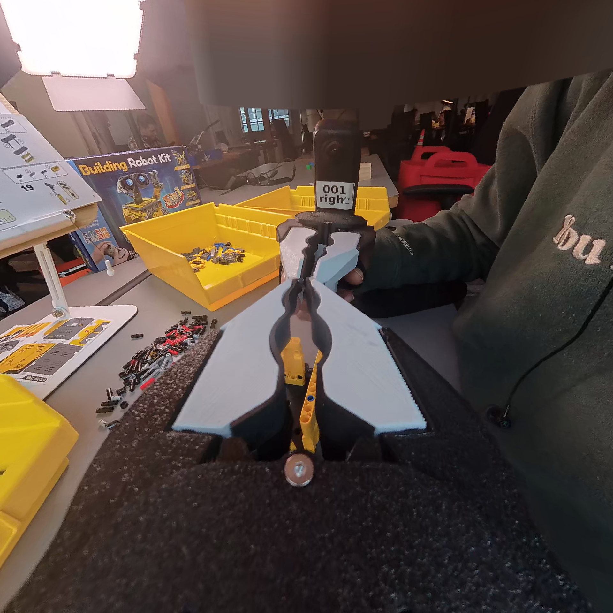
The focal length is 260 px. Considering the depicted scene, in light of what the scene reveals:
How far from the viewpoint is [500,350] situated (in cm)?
20.4

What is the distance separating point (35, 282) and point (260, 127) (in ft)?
12.508

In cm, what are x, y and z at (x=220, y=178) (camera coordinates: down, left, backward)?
(-48.6, 32.9, -98.0)

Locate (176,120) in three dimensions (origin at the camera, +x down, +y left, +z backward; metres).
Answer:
(-0.510, 0.359, -0.707)

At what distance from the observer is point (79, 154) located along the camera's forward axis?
0.537 meters

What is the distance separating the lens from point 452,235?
0.333 m

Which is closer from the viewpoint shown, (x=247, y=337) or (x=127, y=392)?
(x=247, y=337)

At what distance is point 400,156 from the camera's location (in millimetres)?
2939

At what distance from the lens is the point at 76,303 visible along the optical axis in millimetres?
484

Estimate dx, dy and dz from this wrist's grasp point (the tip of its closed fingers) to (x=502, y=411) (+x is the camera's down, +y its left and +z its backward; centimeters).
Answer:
(8.8, -13.7, -2.8)

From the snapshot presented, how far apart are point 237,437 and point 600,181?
0.223 m

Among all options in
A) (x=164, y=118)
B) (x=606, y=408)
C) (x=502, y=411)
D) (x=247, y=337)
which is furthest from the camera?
(x=164, y=118)

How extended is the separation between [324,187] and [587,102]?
20.2 centimetres

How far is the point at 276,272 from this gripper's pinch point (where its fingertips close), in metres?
0.340

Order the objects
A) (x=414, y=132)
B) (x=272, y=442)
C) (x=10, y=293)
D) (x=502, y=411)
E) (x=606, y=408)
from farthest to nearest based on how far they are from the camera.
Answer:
1. (x=414, y=132)
2. (x=10, y=293)
3. (x=272, y=442)
4. (x=502, y=411)
5. (x=606, y=408)

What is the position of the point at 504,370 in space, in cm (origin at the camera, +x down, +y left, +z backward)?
(4.8, -14.9, -19.3)

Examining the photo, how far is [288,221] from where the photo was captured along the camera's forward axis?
264 millimetres

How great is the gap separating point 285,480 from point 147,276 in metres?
0.617

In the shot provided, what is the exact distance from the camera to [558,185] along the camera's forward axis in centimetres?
18.2

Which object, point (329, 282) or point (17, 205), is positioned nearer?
point (329, 282)

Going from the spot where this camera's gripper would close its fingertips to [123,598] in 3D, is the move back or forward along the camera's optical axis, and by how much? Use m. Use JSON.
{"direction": "back", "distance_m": 0.115}

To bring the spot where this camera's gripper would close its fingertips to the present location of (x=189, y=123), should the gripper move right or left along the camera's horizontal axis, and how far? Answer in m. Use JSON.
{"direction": "left", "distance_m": 0.354}

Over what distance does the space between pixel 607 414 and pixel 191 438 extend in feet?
0.580

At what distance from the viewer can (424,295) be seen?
1.204 ft

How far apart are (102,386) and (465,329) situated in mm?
415

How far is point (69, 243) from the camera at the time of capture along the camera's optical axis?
2.054 m

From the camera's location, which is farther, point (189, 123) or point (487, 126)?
point (487, 126)
